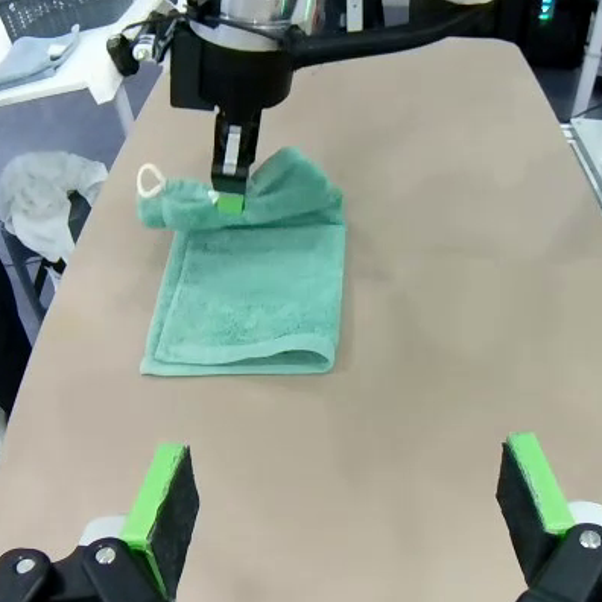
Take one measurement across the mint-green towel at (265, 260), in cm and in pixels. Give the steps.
Physical size ≈ 17.9 cm
Opposite edges: (168, 262), (343, 260)
Size in the image = √((343 − 168)² + (262 − 260)²) = 175 px
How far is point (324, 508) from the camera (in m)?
0.388
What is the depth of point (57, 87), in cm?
85.4
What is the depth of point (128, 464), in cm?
41.0
